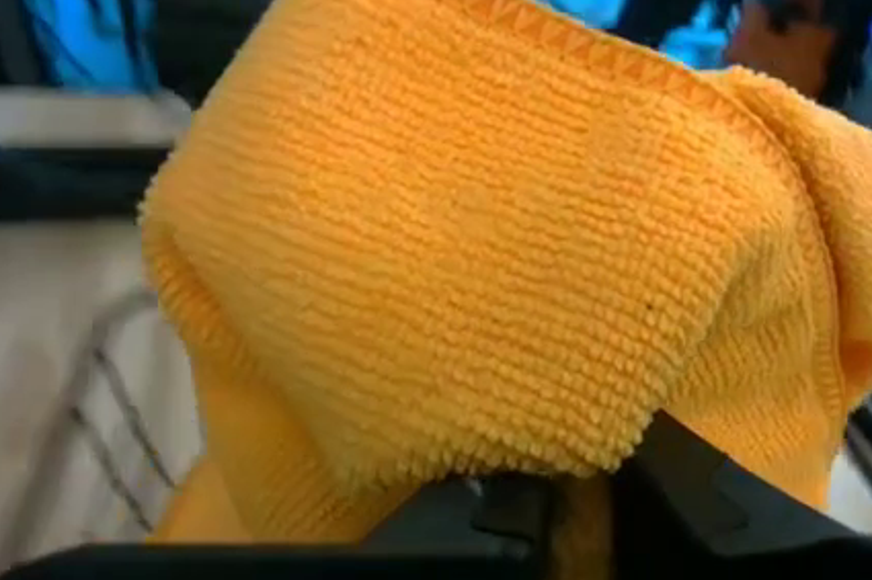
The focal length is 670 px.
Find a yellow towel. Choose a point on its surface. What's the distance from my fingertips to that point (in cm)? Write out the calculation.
Where the fingertips would meet: pixel (581, 410), depth ~ 10.9 cm
Yellow towel: pixel (511, 236), depth ~ 8.4 cm
Forward = object depth - fingertip depth = 8.4 - 10.9 = -2.5 cm
Right of the fingertips ~ -1.1 cm
Down from the fingertips ~ -2.6 cm
Total distance = sqrt(forward**2 + right**2 + down**2) = sqrt((-2.5)**2 + (-1.1)**2 + (-2.6)**2) = 3.8 cm
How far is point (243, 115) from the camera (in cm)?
8.9
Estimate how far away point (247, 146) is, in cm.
8.7
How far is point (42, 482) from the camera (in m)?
0.315
